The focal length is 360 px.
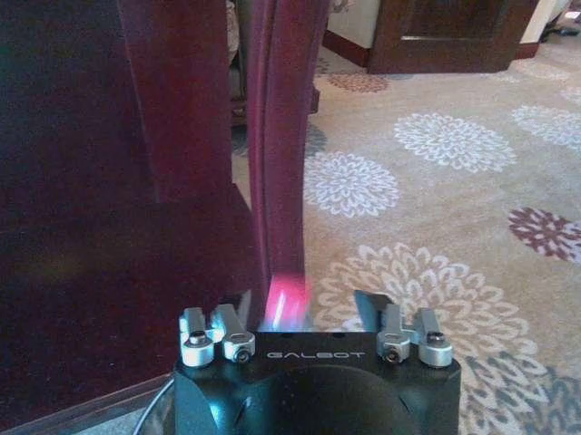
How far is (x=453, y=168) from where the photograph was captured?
1168 millimetres

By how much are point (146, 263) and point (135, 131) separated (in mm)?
260

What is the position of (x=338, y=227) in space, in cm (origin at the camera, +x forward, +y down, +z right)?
(91.2, 1.9, 13.2)

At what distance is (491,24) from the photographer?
1787mm

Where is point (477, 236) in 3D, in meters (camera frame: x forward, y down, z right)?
(0.920, 0.045, 0.497)

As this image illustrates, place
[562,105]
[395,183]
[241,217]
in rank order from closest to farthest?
[241,217], [395,183], [562,105]

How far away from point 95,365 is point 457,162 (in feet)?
3.843

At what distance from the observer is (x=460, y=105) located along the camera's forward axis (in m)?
1.576

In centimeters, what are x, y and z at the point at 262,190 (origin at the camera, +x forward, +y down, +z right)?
(46.1, -3.8, -3.1)

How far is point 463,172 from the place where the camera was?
1153 mm

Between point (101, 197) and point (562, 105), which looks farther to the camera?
point (562, 105)

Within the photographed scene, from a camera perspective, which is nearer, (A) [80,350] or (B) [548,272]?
(A) [80,350]

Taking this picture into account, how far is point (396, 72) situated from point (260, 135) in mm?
1660

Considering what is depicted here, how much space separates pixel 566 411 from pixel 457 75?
68.64 inches

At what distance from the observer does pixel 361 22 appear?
5.835 ft

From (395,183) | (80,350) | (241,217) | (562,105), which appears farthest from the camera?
(562,105)

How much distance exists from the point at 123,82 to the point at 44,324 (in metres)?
0.438

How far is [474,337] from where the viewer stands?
2.283 feet

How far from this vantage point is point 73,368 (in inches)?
20.89

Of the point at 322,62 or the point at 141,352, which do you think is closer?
the point at 141,352

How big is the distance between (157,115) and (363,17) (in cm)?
147.4

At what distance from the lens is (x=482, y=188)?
42.98 inches

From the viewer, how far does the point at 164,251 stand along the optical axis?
70.9cm
